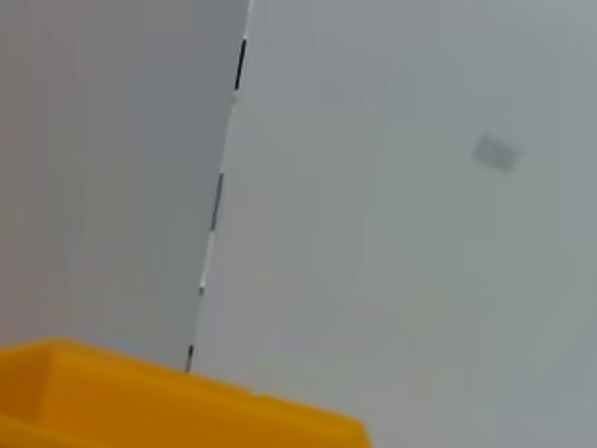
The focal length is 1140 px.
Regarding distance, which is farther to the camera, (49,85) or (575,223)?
(575,223)

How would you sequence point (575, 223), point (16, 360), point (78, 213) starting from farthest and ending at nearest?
point (575, 223)
point (78, 213)
point (16, 360)

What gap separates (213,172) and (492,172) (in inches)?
7.99

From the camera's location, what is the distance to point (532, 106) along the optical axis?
79.5 centimetres

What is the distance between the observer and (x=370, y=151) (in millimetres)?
826

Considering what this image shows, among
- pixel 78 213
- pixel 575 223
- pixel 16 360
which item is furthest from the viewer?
pixel 575 223

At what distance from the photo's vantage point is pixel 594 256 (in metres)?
0.790

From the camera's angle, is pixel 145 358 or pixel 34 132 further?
pixel 145 358

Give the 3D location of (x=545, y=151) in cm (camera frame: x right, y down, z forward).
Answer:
(17.2, -5.1, 79.5)

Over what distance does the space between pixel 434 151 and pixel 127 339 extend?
25.1cm

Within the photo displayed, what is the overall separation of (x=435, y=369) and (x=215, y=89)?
0.841ft

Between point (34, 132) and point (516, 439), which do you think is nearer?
point (34, 132)

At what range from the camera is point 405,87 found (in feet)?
2.680

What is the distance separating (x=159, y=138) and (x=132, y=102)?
0.043 m

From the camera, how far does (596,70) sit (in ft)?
2.569

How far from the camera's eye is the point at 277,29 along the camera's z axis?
83.7 cm

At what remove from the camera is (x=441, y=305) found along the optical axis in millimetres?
819

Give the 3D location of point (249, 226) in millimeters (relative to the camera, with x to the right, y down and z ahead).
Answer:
(-36, 2, 851)

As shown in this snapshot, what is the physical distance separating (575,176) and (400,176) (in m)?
0.124

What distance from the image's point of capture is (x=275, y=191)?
0.844m

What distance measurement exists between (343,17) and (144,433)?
36.5 centimetres

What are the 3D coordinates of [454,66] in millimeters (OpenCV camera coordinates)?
(110, -111, 807)

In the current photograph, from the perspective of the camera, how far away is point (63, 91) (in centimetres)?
66.1
